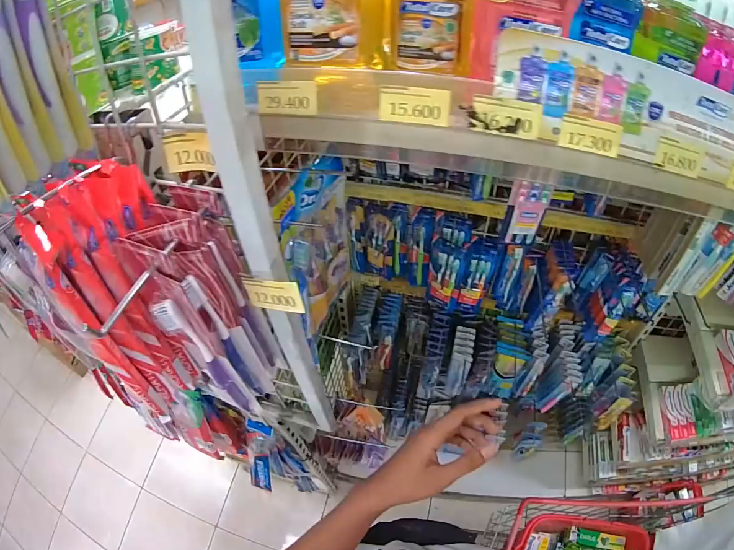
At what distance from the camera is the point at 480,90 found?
0.776ft

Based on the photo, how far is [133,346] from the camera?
27.1cm

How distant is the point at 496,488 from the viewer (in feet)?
4.165

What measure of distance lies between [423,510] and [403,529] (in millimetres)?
954

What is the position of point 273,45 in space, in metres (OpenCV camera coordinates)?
(-0.083, -0.192, 0.274)

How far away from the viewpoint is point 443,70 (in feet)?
0.902

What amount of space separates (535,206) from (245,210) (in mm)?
483

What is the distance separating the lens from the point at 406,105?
10.08 inches

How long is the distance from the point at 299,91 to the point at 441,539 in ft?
2.336

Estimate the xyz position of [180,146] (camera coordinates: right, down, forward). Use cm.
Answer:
(-12.8, -8.3, 22.4)

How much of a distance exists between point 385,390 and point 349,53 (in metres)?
1.164

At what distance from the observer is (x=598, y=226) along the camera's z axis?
72.3cm

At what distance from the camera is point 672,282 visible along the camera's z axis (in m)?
0.475

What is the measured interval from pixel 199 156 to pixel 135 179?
50mm

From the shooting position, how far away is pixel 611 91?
20.9 cm

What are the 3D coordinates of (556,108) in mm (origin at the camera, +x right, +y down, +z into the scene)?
(136, -117, 229)

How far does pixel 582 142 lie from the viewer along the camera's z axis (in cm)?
23.8
